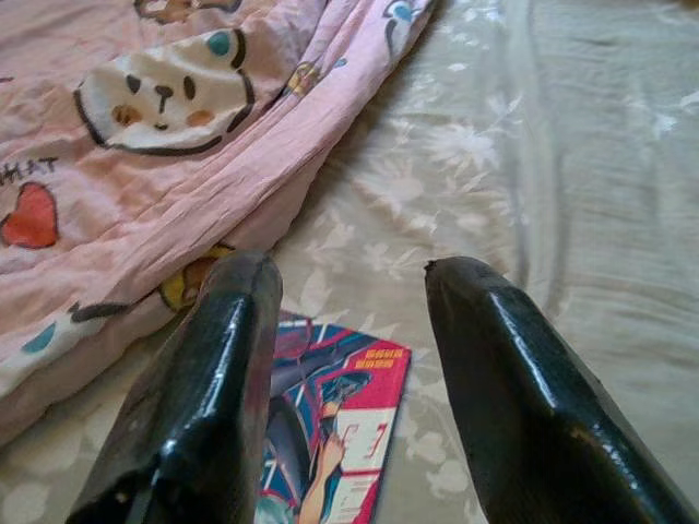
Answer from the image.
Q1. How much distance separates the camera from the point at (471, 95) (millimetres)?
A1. I'd say 546 millimetres.

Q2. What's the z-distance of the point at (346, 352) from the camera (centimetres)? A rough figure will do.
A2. 34 centimetres, roughly.

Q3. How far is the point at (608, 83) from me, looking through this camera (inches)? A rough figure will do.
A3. Looks like 22 inches.

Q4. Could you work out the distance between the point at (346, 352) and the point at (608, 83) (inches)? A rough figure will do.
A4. About 20 inches.

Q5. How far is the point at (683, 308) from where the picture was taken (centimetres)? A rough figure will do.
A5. I'd say 37 centimetres.

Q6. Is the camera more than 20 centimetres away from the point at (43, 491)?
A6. Yes

